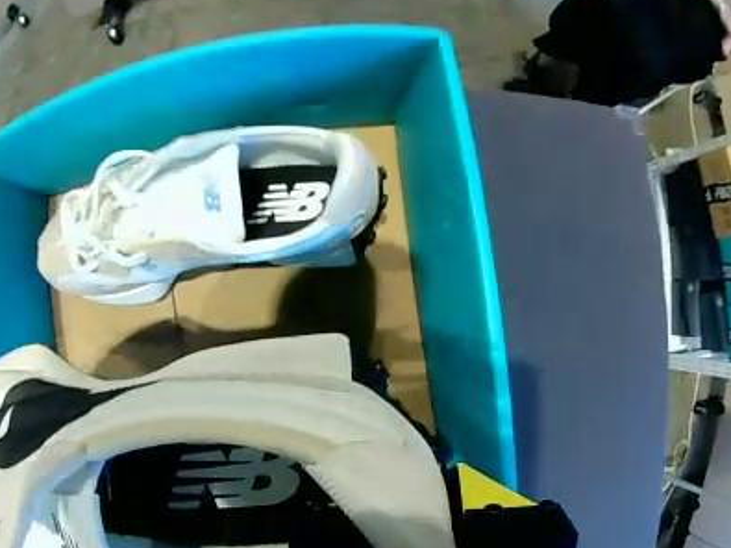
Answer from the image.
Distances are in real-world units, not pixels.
**Question:** How much is the distance from point column 578, row 260 to point column 348, row 269? A rough figure will do.
**Answer:** 23 centimetres

**Question:** How much is the distance from point column 459, row 360 to point column 108, row 434? A rough figure will do.
**Answer:** 22 centimetres

**Question:** How much is the distance from point column 533, row 89 to point column 609, row 241? A rough figure will do.
**Answer:** 111 centimetres

**Question:** What depth does the camera see point column 459, row 360 at? A rough figure will do.
**Answer:** 25 centimetres

